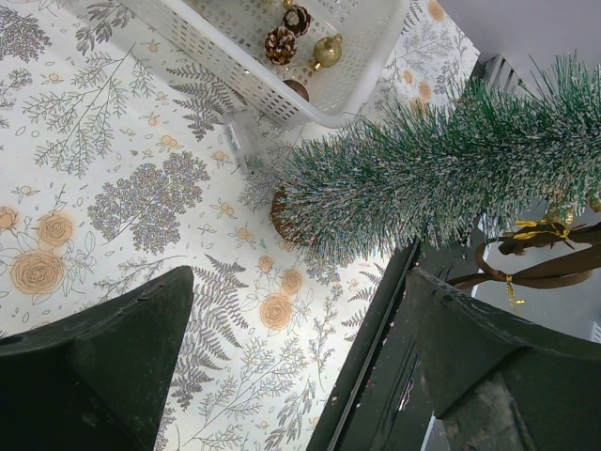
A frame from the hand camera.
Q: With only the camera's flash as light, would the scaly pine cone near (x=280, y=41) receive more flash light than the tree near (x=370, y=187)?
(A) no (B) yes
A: A
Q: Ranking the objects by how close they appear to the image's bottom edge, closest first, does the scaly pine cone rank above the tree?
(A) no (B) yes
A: A
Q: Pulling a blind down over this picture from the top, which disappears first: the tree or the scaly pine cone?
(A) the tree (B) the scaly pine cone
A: B
